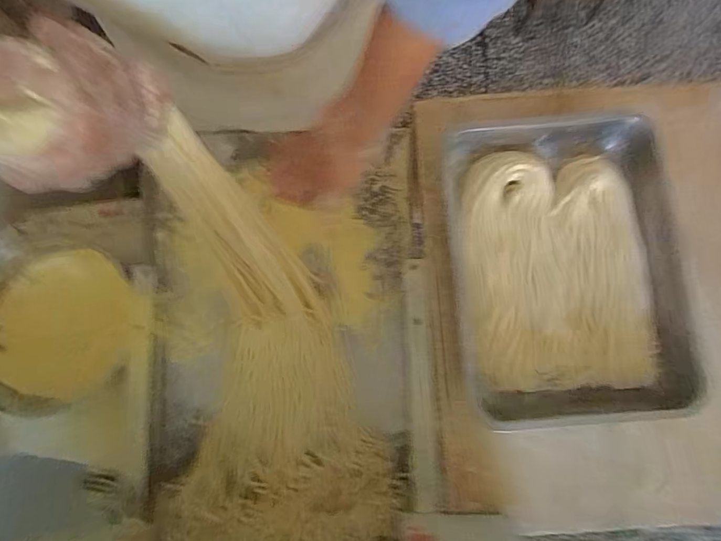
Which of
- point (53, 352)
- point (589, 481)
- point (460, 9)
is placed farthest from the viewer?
point (53, 352)

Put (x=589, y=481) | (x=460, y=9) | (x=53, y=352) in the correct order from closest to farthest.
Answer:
(x=460, y=9) → (x=589, y=481) → (x=53, y=352)

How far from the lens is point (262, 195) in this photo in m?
0.608

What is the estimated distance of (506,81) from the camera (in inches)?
51.41

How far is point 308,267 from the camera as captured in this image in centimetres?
62.4

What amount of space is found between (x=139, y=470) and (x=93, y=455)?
10.6 centimetres

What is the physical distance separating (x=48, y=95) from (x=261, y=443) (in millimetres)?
533

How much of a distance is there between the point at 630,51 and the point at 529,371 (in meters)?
1.354

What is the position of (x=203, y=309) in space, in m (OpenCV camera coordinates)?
(-0.232, 0.058, 0.597)

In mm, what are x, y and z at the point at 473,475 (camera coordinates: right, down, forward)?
(152, 276, 546)

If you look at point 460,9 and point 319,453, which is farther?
point 319,453

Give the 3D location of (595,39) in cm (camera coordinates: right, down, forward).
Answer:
(76.8, -75.6, 132.0)

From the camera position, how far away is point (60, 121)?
0.566ft

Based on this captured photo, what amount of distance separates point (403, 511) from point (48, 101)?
586 mm

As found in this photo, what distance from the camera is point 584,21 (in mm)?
1303

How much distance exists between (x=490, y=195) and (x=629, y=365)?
0.919 ft

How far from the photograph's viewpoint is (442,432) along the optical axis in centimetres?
55.2

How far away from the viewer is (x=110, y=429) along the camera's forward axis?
2.027 feet

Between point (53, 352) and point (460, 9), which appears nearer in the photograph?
point (460, 9)

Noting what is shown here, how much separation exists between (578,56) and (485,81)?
0.321 m

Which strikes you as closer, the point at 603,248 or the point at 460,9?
the point at 460,9

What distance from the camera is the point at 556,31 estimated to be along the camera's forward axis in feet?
4.319

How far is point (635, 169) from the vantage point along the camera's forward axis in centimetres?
56.3
